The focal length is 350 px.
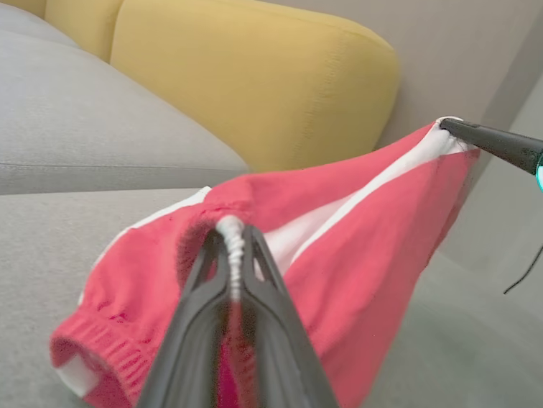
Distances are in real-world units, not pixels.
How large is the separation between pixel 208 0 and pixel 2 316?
1052mm

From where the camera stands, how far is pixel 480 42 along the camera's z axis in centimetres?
79.8

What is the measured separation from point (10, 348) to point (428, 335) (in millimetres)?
342

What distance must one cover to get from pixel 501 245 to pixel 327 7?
836 millimetres

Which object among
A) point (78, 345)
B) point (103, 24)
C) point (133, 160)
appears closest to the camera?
point (78, 345)

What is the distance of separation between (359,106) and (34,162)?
2.117 ft

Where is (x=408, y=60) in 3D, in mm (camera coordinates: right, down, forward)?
(336, -356, 906)

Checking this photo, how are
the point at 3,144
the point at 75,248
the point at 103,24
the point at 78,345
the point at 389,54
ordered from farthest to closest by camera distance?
the point at 103,24, the point at 389,54, the point at 3,144, the point at 75,248, the point at 78,345

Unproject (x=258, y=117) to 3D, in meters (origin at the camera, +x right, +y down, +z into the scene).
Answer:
(-0.030, -0.201, 0.825)

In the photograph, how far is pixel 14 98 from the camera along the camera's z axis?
1.856ft

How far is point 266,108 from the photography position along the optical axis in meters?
0.807

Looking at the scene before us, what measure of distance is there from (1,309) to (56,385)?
0.062 m

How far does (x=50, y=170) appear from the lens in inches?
18.43

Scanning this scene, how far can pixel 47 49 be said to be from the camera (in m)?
1.042

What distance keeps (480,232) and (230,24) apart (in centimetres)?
88.3

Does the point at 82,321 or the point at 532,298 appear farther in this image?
the point at 532,298

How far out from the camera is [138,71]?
1.234 meters

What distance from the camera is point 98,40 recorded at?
1453 millimetres

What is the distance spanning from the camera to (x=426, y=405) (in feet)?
0.863

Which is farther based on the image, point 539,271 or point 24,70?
point 539,271

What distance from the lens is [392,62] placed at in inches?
32.84

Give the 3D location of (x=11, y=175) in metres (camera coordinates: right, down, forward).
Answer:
(-0.347, -0.038, 0.432)

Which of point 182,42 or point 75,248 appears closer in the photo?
point 75,248
